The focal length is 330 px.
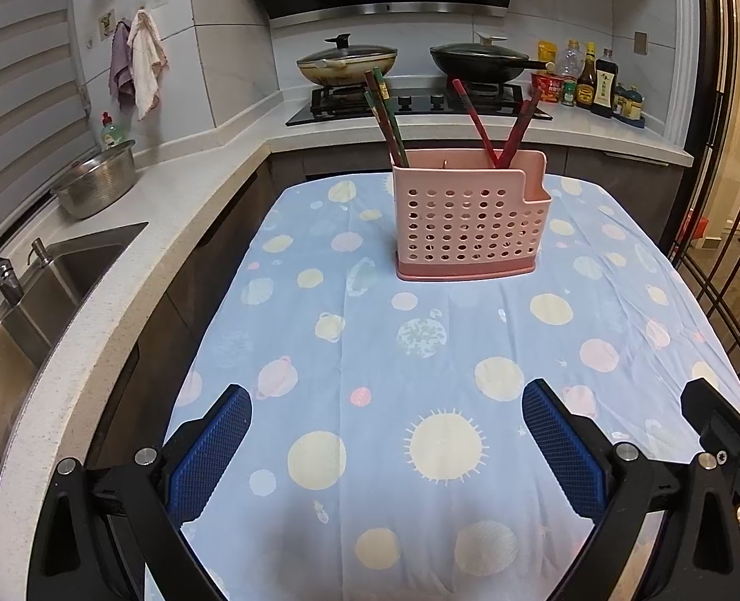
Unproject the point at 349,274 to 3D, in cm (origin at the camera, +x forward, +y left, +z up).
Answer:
(41.9, 2.6, 3.2)

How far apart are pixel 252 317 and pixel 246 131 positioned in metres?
0.718

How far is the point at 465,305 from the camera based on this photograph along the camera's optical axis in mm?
366

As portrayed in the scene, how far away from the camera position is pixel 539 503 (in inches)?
8.08

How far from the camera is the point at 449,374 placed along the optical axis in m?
0.305

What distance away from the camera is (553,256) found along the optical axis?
1.357 feet

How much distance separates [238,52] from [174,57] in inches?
10.13

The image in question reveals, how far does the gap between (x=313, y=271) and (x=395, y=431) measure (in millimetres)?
239

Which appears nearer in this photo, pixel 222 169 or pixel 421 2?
pixel 222 169

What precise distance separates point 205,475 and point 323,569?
0.622 feet

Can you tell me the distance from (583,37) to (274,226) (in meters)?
1.452

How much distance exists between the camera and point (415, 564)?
0.186 m

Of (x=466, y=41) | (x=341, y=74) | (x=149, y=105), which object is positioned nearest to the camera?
(x=149, y=105)

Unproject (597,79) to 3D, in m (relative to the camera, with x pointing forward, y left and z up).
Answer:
(0.772, -0.796, 0.772)

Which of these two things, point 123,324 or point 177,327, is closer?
point 123,324

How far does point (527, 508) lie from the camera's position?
204 millimetres

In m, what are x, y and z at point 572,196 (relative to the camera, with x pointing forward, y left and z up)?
(0.530, -0.387, 0.197)

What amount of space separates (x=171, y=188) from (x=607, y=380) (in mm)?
806

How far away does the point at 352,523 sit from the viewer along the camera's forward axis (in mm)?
216

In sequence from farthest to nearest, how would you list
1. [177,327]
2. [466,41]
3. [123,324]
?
[466,41]
[177,327]
[123,324]

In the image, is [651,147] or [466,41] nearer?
[651,147]

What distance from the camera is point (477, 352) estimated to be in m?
0.320

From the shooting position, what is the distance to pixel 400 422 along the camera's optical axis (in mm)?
277
